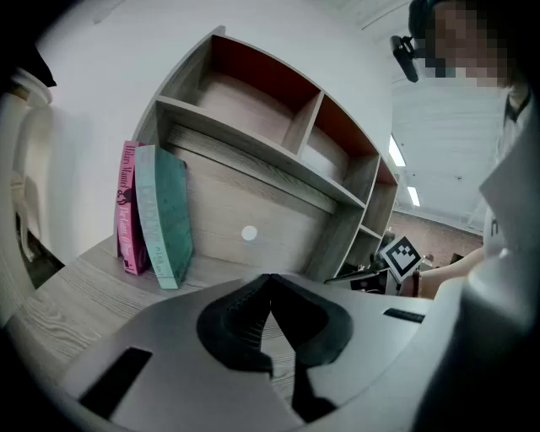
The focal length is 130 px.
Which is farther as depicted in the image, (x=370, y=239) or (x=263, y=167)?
(x=370, y=239)

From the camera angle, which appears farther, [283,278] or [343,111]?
[343,111]

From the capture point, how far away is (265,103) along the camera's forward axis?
316mm

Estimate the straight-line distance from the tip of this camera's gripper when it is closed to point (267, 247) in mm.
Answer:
328

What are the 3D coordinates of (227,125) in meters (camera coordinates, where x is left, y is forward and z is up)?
(0.073, 0.195, 0.159)

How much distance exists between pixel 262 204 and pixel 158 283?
1.086 ft

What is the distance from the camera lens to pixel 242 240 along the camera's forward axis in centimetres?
39.6

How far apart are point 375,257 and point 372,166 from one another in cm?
34.6

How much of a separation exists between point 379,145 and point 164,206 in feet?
3.124

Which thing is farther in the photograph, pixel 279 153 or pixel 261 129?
pixel 261 129

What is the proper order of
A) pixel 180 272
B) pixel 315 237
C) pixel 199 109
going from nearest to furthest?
pixel 199 109
pixel 180 272
pixel 315 237

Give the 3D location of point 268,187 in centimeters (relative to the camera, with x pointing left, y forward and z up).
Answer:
(-0.1, 38.2, 7.9)

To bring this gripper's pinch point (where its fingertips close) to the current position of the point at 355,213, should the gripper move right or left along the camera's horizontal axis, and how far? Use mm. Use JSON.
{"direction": "right", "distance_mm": 297}

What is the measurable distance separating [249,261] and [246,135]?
37.6cm

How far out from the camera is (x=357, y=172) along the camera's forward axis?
0.428 meters

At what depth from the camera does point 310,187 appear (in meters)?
0.410

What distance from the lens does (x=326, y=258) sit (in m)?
0.447

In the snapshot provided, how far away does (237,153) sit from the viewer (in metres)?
0.317

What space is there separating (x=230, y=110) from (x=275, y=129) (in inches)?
5.63

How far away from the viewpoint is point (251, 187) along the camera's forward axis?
0.365m

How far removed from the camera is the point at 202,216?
1.112 ft

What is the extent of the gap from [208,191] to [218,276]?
9.10 inches

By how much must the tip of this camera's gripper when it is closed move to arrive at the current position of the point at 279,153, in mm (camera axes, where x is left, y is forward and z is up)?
(-15, 136, 178)

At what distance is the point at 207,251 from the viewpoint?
365 mm

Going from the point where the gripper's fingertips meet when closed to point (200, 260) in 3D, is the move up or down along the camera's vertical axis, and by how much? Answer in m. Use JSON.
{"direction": "down", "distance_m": 0.081}

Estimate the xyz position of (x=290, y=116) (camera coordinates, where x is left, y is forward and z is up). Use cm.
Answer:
(-7.2, 35.1, 31.8)

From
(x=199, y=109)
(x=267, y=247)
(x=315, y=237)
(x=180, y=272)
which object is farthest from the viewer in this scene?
(x=315, y=237)
